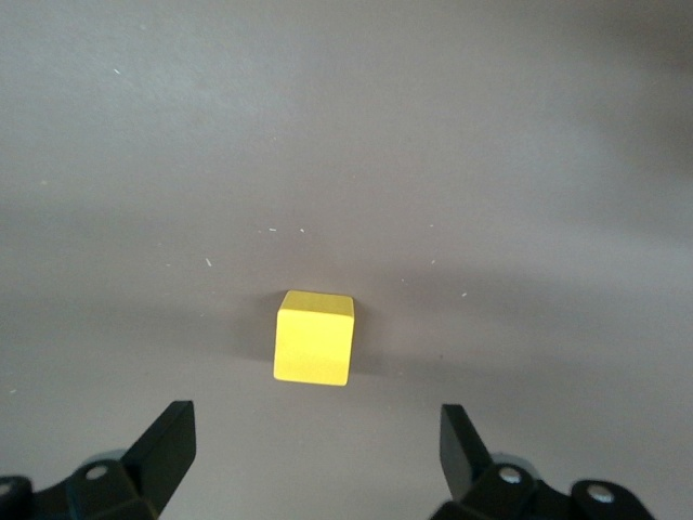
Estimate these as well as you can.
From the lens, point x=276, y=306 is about 32.0 cm away.
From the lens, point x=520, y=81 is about 28.7 cm away.
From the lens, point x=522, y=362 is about 33.1 cm away.
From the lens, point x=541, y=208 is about 30.5 cm away.
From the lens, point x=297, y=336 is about 27.5 cm away.
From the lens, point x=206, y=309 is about 31.9 cm away.
